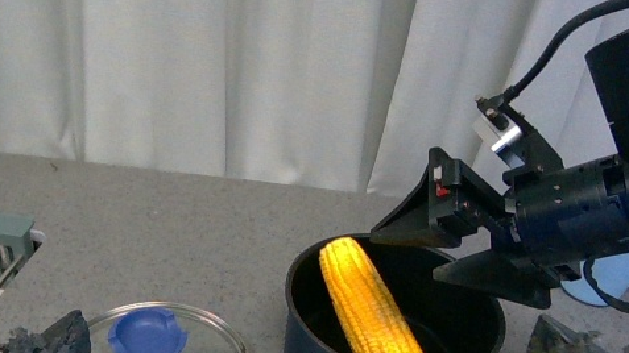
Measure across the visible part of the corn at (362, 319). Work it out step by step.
Real size ≈ 4.6 cm
Edges: (343, 330), (394, 302)
Size in pixels = sqrt((394 - 343)^2 + (330 - 302)^2) = 58 px
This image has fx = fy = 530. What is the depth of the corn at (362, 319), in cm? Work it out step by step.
Depth = focal length * real size / size in pixels = 530 * 4.6 / 58 = 42.0 cm
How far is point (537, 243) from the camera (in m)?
0.292
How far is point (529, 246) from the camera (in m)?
0.296
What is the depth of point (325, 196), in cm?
70.7
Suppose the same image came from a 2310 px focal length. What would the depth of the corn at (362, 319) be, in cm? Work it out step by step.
Depth = focal length * real size / size in pixels = 2310 * 4.6 / 58 = 183.2 cm
